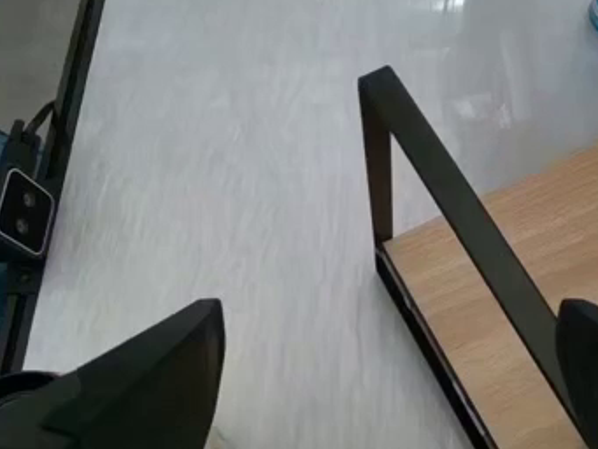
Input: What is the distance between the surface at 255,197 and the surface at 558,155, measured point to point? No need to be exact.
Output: 20 cm
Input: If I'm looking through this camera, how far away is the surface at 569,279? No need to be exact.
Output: 27 cm
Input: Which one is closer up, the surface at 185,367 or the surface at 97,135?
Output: the surface at 185,367
